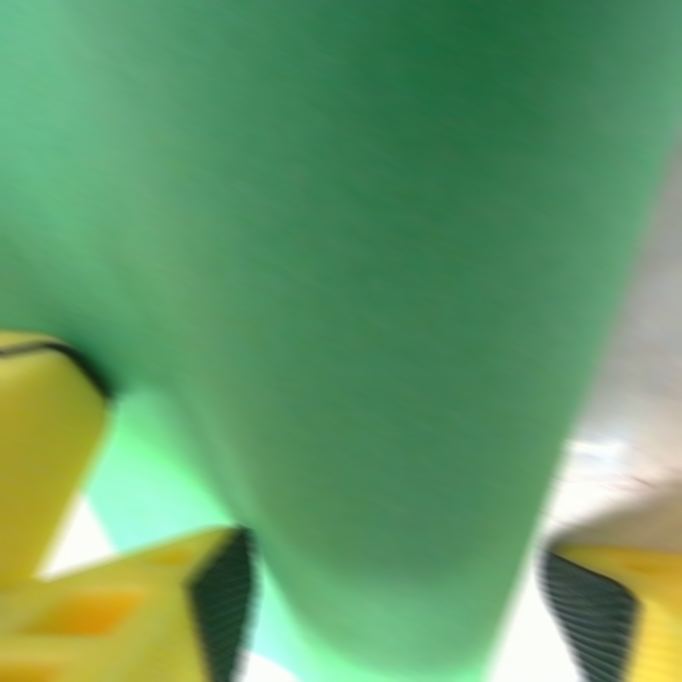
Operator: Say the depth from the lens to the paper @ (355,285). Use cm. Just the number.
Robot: 5.8
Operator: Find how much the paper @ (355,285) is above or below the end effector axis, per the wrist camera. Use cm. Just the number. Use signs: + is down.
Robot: -5.2
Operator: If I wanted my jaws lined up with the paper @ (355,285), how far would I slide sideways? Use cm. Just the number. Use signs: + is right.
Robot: -0.6
